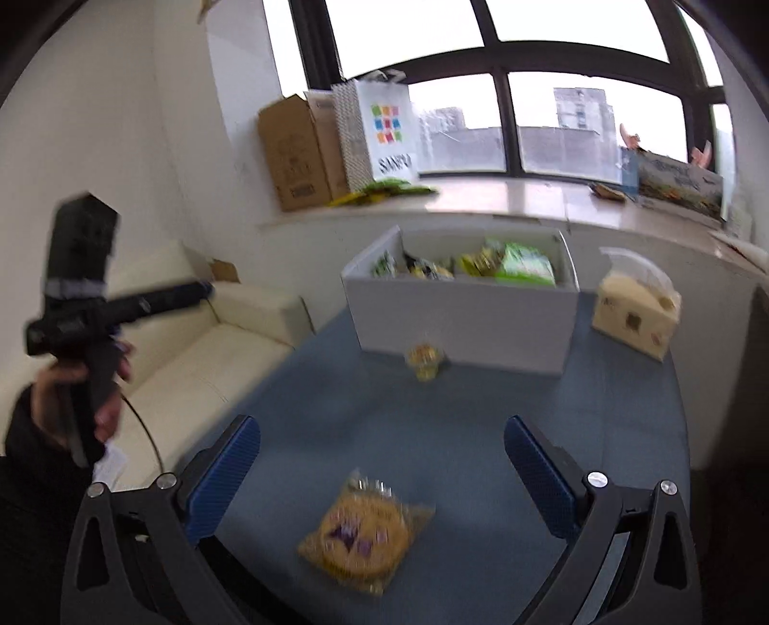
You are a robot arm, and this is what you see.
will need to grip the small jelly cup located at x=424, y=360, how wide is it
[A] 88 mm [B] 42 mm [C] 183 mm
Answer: B
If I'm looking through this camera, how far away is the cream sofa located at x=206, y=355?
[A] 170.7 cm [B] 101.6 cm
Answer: B
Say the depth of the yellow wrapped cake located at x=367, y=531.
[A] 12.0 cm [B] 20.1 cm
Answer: B
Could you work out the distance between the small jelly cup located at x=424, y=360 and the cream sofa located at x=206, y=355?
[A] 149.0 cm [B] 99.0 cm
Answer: B
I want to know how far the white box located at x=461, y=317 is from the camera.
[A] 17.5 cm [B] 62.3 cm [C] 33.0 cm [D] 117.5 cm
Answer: C
